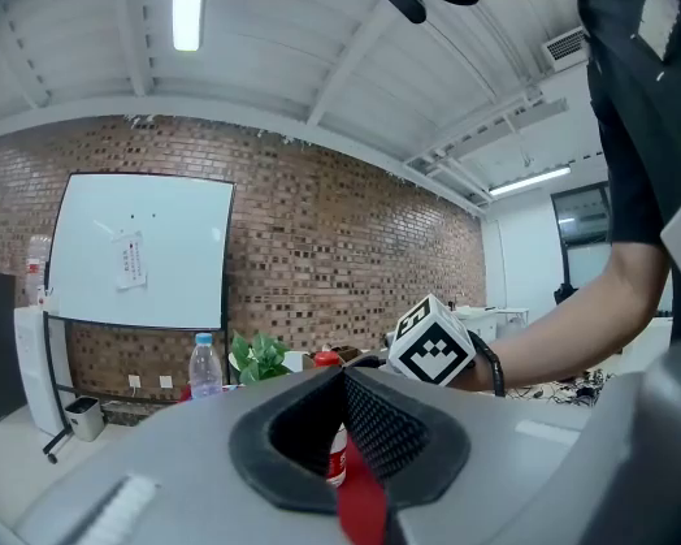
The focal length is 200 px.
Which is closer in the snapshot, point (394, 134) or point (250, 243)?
point (250, 243)

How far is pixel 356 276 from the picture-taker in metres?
1.84

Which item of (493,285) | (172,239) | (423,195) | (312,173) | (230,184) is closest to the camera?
(172,239)

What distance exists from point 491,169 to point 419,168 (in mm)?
1280

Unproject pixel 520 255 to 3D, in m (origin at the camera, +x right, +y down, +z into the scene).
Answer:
(3.122, -0.297, 2.689)

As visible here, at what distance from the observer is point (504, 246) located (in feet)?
9.53

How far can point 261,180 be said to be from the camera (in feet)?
4.86

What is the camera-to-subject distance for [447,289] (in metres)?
2.54

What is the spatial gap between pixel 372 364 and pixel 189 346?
1.46 meters

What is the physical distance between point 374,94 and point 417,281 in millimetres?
2083

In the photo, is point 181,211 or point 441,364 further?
point 181,211

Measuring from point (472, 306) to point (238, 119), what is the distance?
3.98 m

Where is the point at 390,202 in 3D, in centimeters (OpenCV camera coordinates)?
(57.7, -81.4, 215.7)

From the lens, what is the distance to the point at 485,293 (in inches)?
123.74

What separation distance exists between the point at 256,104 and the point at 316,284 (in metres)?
1.97

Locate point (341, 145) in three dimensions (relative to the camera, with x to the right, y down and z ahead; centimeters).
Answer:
(0.6, -136.0, 187.6)

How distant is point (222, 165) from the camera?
4.367 feet

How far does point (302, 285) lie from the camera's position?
1.57 meters

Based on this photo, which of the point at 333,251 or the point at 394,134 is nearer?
the point at 333,251

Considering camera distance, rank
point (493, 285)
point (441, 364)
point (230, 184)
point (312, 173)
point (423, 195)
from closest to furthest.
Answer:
1. point (441, 364)
2. point (230, 184)
3. point (312, 173)
4. point (423, 195)
5. point (493, 285)

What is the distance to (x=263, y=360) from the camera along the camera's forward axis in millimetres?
469

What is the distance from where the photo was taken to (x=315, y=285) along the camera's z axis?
63.94 inches

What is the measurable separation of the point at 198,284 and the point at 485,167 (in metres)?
3.79
